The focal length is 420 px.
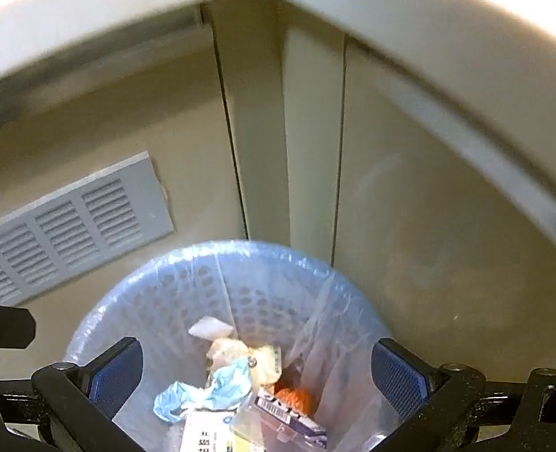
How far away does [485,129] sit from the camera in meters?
0.142

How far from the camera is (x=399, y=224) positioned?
23.1 cm

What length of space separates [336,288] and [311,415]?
15.4 centimetres

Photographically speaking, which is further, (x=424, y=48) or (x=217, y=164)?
(x=217, y=164)

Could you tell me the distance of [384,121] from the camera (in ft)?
0.665

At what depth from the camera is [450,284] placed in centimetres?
20.5

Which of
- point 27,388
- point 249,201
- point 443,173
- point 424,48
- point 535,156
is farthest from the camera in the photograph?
point 249,201

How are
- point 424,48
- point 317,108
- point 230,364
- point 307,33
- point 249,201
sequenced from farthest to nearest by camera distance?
point 230,364 > point 249,201 > point 317,108 > point 307,33 > point 424,48

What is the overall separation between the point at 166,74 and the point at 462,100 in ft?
0.595

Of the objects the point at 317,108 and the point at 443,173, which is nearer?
the point at 443,173

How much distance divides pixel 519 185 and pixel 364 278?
6.94 inches

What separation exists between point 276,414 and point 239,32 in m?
0.310

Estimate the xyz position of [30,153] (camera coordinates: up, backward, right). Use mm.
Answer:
(46, -225, -151)

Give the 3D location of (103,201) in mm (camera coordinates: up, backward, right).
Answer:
(17, -278, -122)

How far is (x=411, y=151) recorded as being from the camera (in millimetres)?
194

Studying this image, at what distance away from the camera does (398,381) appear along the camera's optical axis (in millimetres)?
109

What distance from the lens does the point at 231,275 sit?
363mm

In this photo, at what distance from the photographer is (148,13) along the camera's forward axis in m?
0.189

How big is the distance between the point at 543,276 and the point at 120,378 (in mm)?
153

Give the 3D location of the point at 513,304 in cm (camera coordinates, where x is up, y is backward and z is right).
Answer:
(-3.3, -16.2, 10.3)

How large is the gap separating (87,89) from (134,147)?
2.18 inches

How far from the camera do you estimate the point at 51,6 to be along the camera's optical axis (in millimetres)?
159

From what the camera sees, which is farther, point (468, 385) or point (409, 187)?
point (409, 187)
